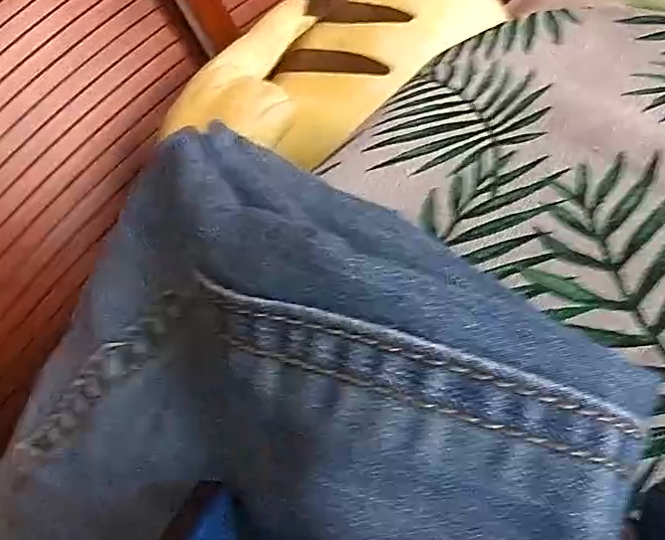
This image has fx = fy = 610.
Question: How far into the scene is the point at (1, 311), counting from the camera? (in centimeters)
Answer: 55.6cm

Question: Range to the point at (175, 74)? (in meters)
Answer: 0.620m

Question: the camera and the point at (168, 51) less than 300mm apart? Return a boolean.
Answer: false

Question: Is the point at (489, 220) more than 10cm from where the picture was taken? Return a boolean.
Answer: true

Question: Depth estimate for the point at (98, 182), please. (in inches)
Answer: 23.5in

